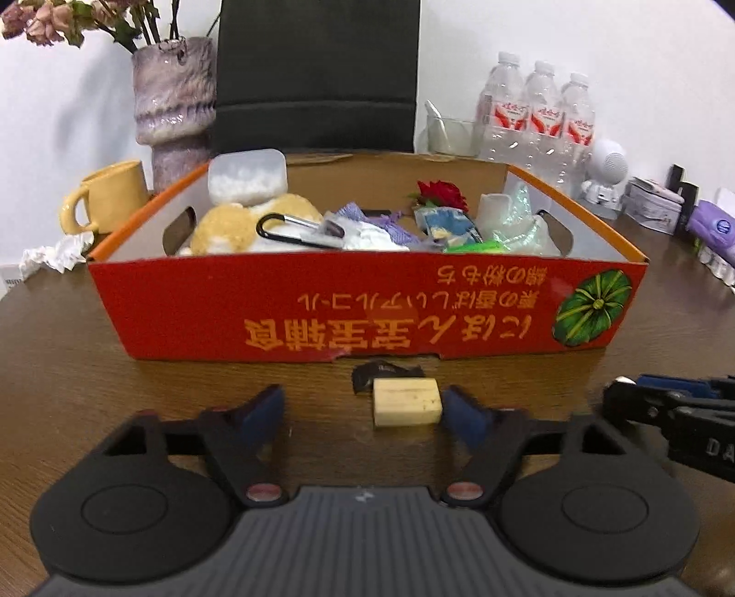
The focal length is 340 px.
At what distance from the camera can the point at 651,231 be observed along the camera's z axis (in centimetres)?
44.8

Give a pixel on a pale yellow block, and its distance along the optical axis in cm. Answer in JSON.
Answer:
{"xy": [407, 408], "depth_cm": 15.2}

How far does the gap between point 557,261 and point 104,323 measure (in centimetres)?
30.4

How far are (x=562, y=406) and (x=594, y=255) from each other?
0.123m

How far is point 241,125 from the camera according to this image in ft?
1.224

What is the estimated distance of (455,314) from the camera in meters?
0.169

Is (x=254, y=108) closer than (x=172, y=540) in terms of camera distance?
No

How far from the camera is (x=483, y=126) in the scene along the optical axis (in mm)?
433

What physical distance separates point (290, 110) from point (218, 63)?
120mm

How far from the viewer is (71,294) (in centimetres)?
23.7

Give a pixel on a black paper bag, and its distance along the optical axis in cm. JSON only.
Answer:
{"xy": [317, 69], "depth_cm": 33.6}

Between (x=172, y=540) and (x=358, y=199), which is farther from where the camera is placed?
(x=358, y=199)

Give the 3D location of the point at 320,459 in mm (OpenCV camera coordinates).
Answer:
(-19, 67, 140)

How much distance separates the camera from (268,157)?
253 mm

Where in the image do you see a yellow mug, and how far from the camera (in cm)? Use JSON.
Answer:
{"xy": [115, 198], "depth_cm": 33.2}

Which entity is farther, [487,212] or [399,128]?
[399,128]

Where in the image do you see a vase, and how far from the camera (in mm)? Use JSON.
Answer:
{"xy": [175, 106], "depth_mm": 344}

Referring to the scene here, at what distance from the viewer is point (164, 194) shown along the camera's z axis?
0.218m

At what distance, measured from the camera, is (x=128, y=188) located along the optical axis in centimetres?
34.2

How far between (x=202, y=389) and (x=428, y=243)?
0.580ft

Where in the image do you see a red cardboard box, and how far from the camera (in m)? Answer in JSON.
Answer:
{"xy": [345, 299], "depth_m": 0.158}

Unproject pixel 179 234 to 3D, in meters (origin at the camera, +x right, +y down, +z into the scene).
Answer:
(-0.150, -0.060, 0.245)
